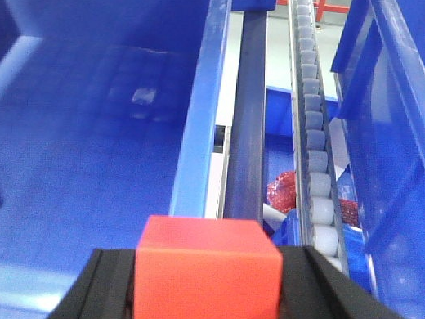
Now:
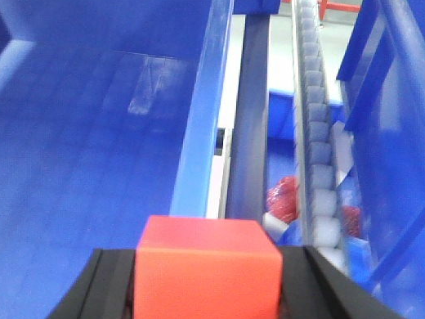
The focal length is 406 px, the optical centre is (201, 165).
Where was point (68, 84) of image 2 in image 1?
[75, 76]
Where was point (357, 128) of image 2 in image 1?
[350, 115]
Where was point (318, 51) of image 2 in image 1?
[313, 45]
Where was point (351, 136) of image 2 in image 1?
[344, 124]
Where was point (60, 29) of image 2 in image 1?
[66, 25]
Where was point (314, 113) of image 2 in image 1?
[309, 103]
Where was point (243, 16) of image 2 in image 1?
[241, 13]
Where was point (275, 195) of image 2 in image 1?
[274, 189]
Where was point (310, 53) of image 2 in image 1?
[305, 47]
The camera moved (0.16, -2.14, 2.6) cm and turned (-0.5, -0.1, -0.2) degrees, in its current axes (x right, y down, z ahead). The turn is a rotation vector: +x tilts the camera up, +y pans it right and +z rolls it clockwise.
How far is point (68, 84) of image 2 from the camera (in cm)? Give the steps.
Same point in image 1: (75, 76)
Lens distortion: small
Without the rotation = (75, 76) rotated by (0.5, 0.1, 0.2) degrees = (76, 72)
Parallax in y = 72 − 84 = -12 px
Pixels from centre = 72 − 165 = -93 px
Depth = (focal length × move down − pixels from centre × move ahead) / parallax = (406 × (-2.14) − (-93) × 2.6) / (-12) = (-868.84 − (-241.8)) / (-12) = -627.04 / (-12) = 52.3 cm
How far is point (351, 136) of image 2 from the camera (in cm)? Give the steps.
Same point in image 1: (344, 124)
Lens distortion: small
Without the rotation = (344, 124) rotated by (0.5, 0.1, 0.2) degrees = (345, 121)
Parallax in y = 121 − 136 = -15 px
Pixels from centre = 121 − 165 = -44 px
Depth = (focal length × move down − pixels from centre × move ahead) / parallax = (406 × (-2.14) − (-44) × 2.6) / (-15) = (-868.84 − (-114.4)) / (-15) = -754.44 / (-15) = 50.3 cm
